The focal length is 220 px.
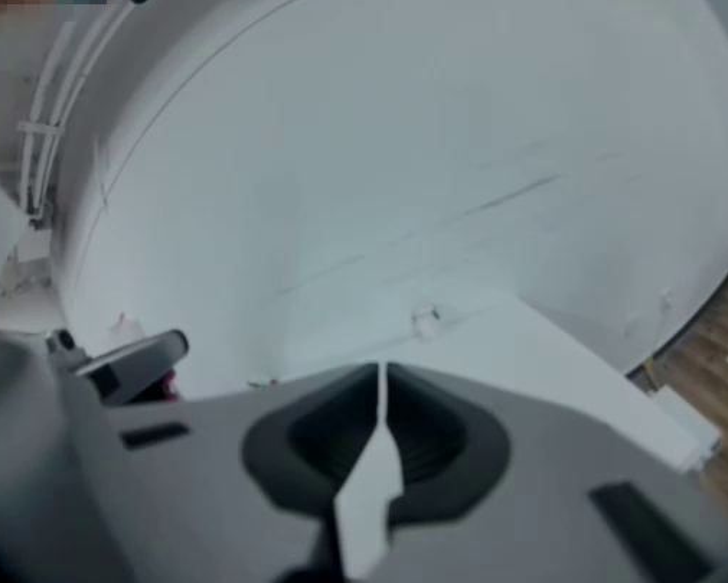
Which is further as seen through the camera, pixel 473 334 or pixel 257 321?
pixel 257 321

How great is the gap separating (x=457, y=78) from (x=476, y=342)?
2.453 feet

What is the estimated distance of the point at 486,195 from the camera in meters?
0.513

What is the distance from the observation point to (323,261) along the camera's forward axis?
676mm

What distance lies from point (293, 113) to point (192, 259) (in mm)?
713

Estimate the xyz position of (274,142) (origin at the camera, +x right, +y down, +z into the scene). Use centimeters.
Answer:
(-30.0, -47.0, 57.7)

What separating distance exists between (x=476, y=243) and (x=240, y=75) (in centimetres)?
102.9

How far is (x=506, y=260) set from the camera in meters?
0.559

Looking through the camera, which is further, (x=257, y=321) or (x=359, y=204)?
(x=257, y=321)

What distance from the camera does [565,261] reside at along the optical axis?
1.692 feet

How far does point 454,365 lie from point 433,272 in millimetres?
269

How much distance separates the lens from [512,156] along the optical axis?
1.499 ft

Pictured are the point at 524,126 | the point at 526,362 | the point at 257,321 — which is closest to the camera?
the point at 526,362

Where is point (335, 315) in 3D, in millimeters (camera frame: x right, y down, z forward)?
(-96, 80, 729)

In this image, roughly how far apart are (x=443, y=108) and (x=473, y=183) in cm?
23.7

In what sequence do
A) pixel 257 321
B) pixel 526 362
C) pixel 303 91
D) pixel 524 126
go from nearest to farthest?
1. pixel 526 362
2. pixel 524 126
3. pixel 303 91
4. pixel 257 321

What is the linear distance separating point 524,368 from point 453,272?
327mm

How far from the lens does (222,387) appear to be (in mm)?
1026

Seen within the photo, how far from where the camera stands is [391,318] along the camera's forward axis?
2.267 ft

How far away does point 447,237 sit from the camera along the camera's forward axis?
0.575 m

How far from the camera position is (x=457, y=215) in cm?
54.9

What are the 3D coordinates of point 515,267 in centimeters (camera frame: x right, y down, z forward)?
(45.0, -5.9, 55.9)

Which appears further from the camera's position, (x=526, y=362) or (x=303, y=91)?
(x=303, y=91)
